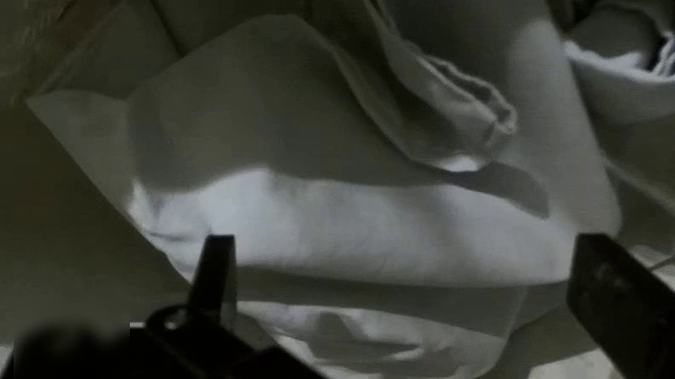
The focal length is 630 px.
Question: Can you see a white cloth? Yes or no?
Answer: Yes.

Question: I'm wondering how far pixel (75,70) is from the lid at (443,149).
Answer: I can't find the lid in this picture.

